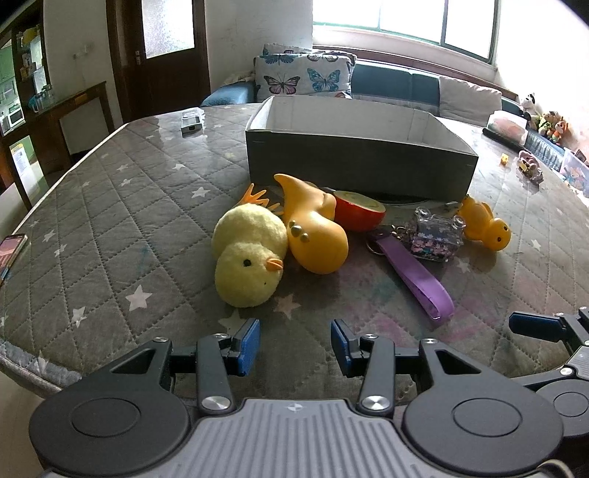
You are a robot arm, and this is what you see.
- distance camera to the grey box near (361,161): 27.3 centimetres
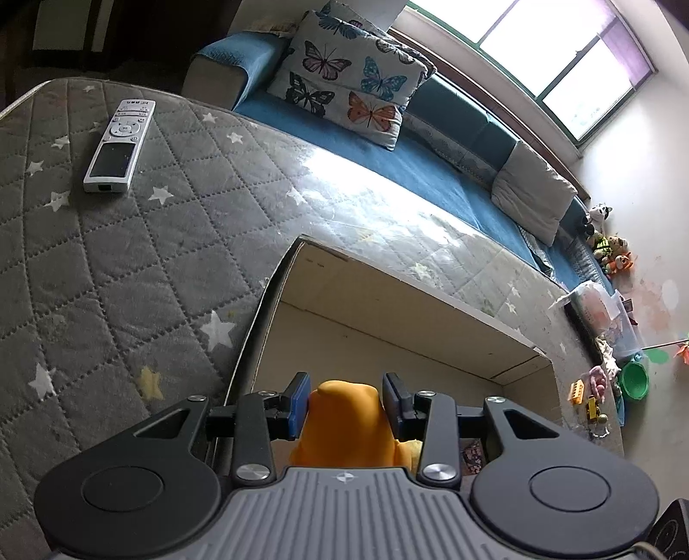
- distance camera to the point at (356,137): 117.2 centimetres
